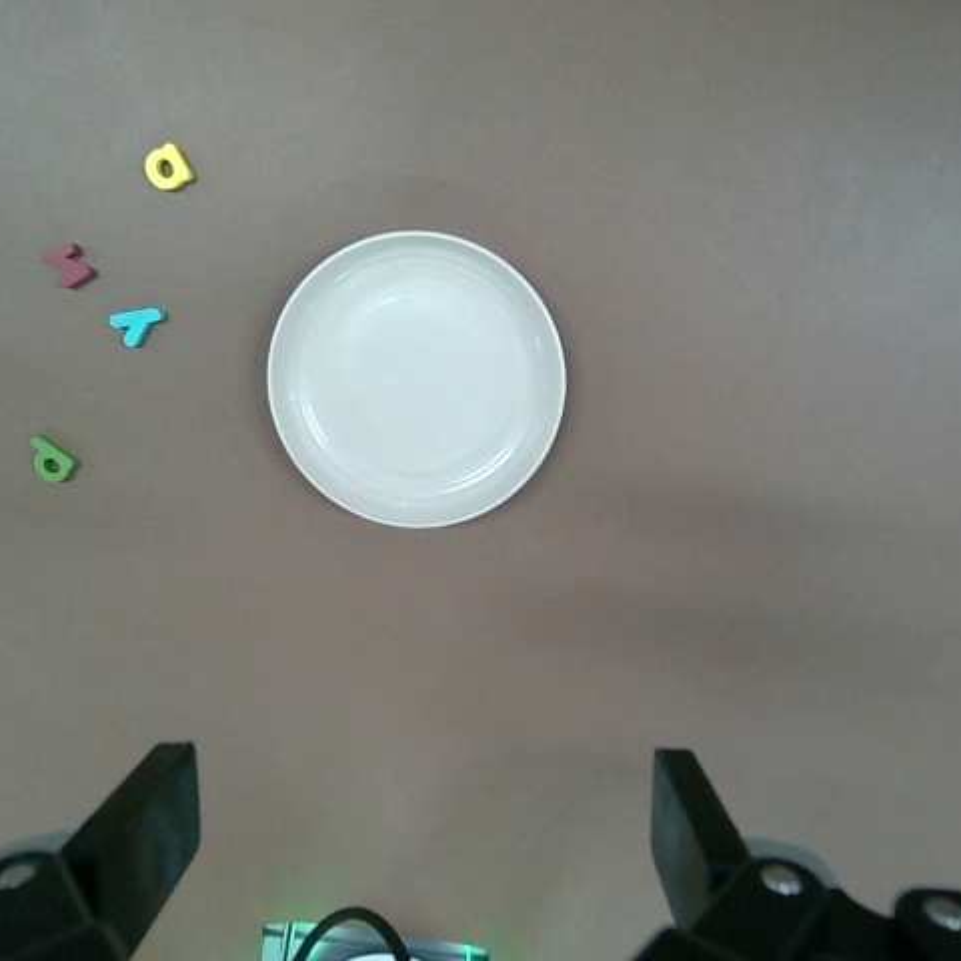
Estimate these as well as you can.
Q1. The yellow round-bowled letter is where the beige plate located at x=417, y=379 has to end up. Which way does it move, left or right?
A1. Left.

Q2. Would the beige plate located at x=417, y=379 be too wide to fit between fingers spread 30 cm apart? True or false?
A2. False.

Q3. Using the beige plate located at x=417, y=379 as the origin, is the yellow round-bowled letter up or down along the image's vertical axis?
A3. Up.

